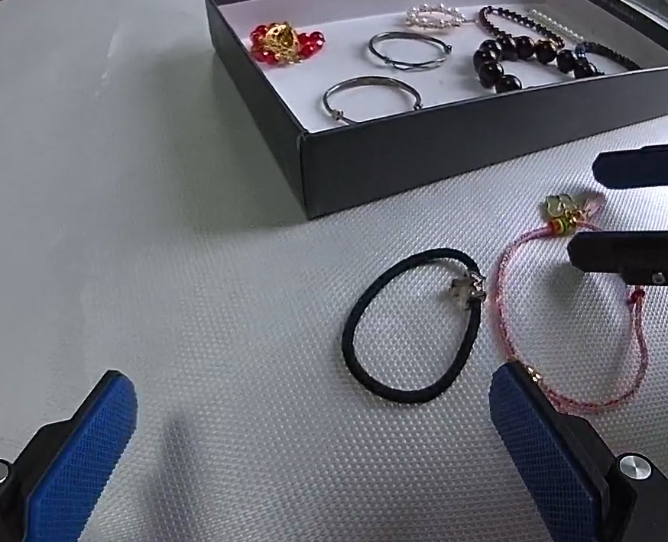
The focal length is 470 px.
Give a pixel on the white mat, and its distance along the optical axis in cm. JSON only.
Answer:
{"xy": [85, 214], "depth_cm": 18.2}

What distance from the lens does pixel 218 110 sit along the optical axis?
0.226m

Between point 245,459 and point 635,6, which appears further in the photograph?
point 635,6

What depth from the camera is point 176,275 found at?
0.164m

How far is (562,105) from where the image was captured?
0.186 m

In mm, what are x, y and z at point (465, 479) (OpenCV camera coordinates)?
(38, 60, 123)

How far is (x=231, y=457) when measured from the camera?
4.97 inches

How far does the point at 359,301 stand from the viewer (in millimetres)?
157

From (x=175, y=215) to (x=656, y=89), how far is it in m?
0.267

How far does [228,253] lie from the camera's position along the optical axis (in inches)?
6.72

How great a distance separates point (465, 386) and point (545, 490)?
2.37 inches

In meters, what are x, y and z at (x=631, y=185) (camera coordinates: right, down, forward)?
(0.137, -0.037, 0.182)

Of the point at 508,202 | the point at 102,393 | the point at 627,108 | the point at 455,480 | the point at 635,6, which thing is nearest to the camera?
the point at 102,393

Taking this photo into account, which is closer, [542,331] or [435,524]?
[435,524]

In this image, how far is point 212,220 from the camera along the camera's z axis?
18.0 cm

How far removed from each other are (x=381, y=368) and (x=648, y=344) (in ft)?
0.338

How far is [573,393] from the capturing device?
0.450 ft

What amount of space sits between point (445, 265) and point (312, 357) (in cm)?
5.9
